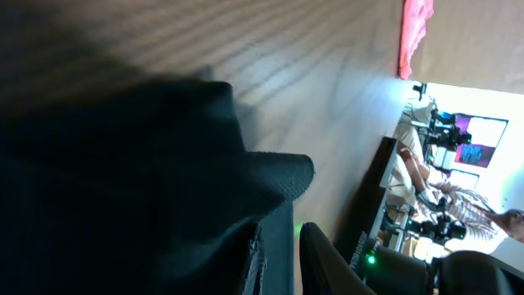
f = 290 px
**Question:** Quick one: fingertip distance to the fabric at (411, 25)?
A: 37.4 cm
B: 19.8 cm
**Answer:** A

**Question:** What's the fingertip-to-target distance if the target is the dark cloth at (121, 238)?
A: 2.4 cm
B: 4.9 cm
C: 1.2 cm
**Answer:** B

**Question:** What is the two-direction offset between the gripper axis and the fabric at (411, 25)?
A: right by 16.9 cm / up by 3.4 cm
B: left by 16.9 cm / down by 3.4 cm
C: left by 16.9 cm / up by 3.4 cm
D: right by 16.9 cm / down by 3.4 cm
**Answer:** A

